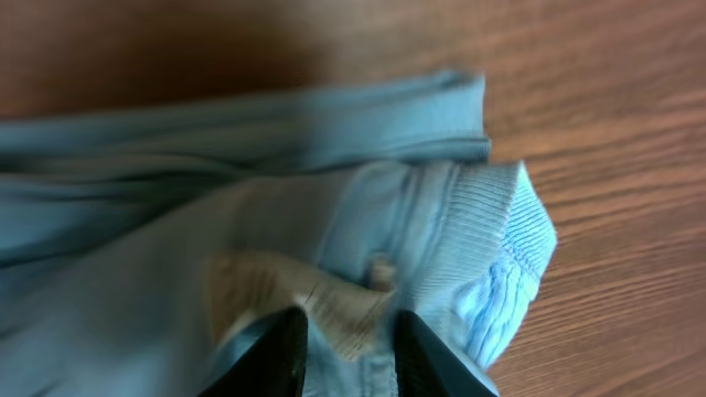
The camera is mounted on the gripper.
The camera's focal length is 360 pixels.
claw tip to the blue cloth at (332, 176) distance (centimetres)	4.5
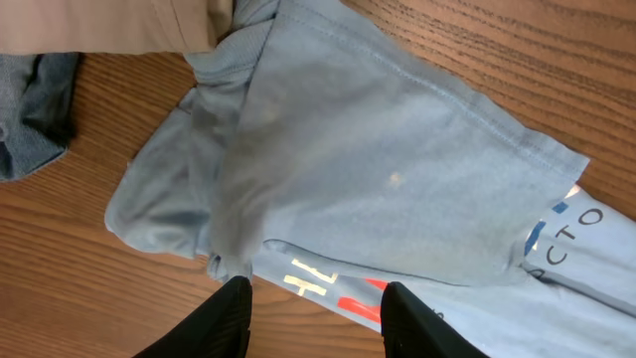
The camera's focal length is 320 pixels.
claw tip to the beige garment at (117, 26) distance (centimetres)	13.0
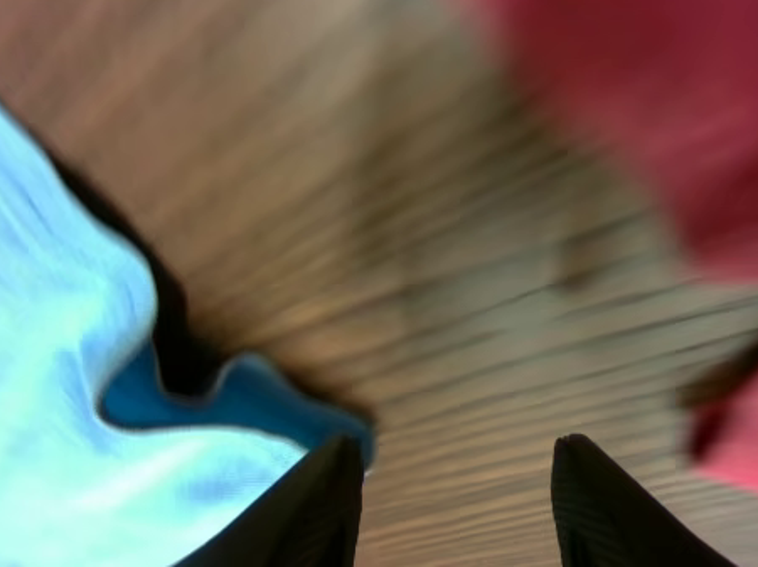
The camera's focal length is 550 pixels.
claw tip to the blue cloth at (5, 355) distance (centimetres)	11.9
